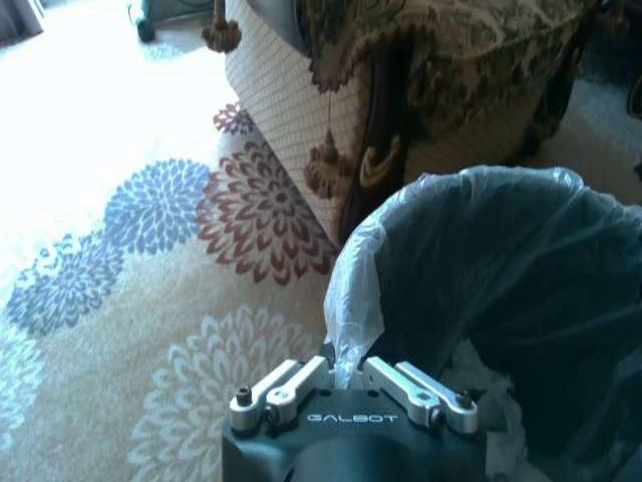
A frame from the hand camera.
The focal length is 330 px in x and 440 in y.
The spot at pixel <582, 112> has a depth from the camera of 1.458 meters.
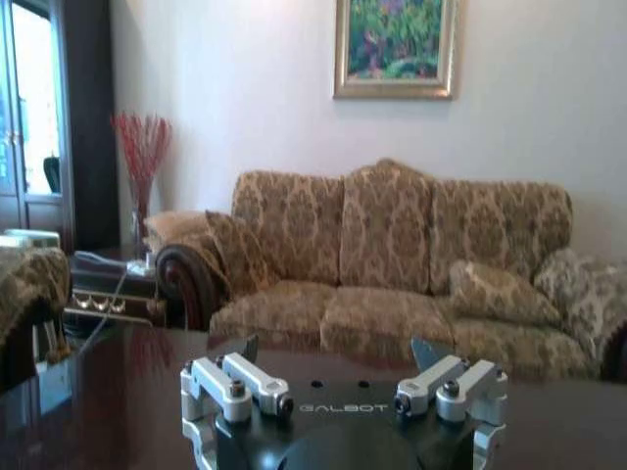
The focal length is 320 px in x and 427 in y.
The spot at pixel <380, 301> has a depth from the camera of 1.663 meters.
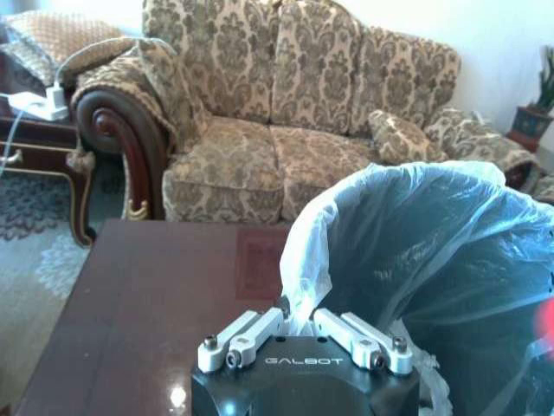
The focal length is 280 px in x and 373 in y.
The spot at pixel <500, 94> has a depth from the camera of 2.408 meters.
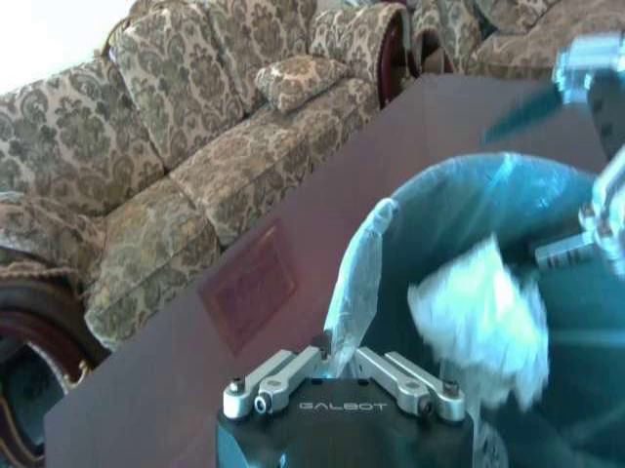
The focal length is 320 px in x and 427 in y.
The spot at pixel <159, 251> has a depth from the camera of 1.304 meters.
